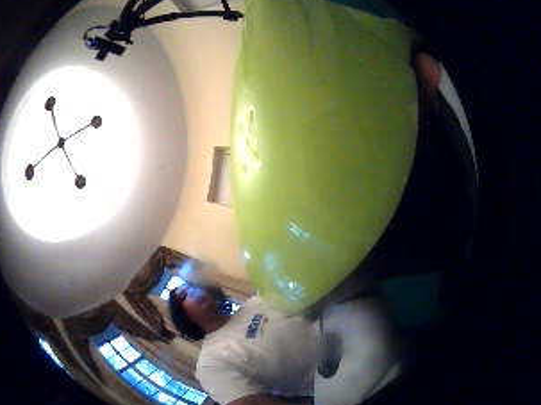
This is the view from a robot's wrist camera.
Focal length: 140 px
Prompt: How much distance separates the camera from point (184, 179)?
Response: roughly 334.5 cm

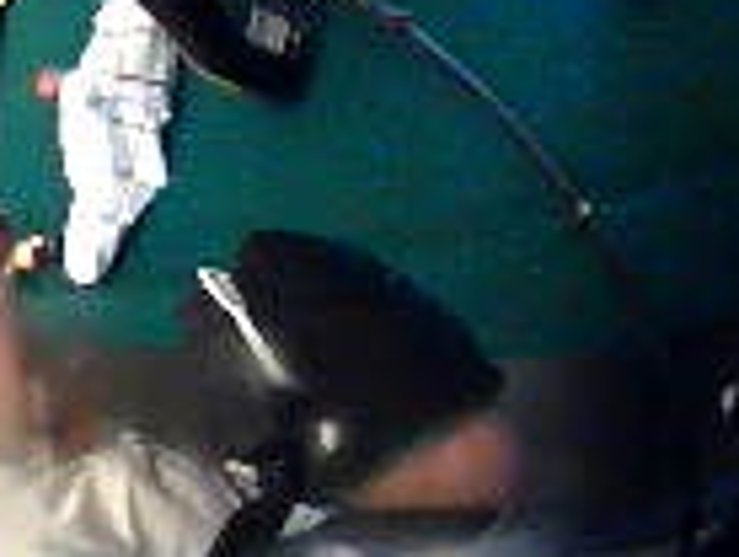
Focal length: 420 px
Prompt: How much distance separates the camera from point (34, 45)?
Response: roughly 63.6 cm

